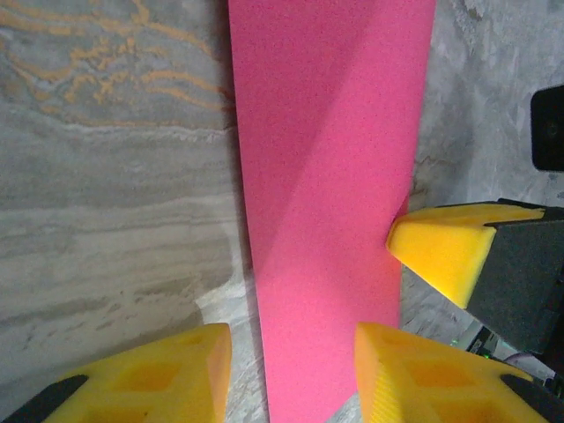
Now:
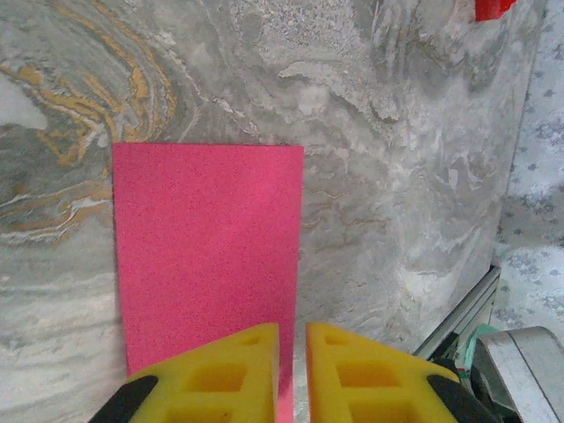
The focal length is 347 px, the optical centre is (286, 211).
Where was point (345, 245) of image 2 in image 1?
[414, 194]
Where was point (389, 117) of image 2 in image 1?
[474, 9]
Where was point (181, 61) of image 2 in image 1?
out of view
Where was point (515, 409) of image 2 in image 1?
out of view
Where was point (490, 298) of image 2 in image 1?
hidden
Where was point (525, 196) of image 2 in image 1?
out of view
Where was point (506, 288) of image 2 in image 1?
hidden
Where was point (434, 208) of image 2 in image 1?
[499, 156]
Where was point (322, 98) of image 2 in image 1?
out of view
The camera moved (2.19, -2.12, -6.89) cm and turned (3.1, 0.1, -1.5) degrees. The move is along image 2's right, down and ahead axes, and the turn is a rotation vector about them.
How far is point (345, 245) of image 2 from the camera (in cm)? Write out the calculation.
In image 1: (414, 194)
Lens distortion: small
Corrected for the turn = (414, 194) rotated by (-3.1, -0.1, 1.5) degrees = (413, 216)
Shift in x = 413 − 345 = 68 px
Pixels from centre = 413 − 286 = 127 px
Depth = (focal length × move right − pixels from centre × move ahead) ÷ shift = (347 × 2.19 − 127 × (-6.89)) ÷ 68 = (759.93 − (-875.03)) ÷ 68 = 1634.96 ÷ 68 = 24.0 cm
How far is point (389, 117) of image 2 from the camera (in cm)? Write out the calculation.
In image 1: (474, 9)
Lens distortion: small
Corrected for the turn = (474, 9) rotated by (-3.1, -0.1, 1.5) degrees = (473, 38)
Shift in x = 473 − 389 = 84 px
Pixels from centre = 473 − 286 = 187 px
Depth = (focal length × move right − pixels from centre × move ahead) ÷ shift = (347 × 2.19 − 187 × (-6.89)) ÷ 84 = (759.93 − (-1288.43)) ÷ 84 = 2048.36 ÷ 84 = 24.4 cm
